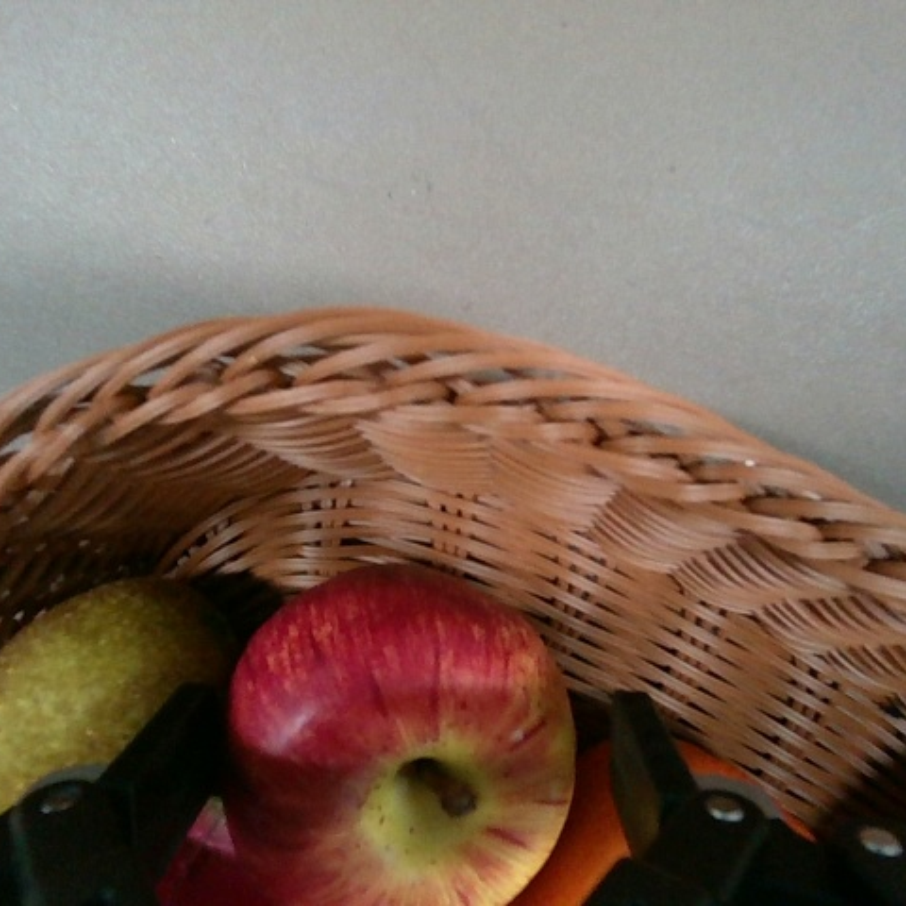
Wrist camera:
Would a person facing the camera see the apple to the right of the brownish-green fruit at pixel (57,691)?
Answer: no
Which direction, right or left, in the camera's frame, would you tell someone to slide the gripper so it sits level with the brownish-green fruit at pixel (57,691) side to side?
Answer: left
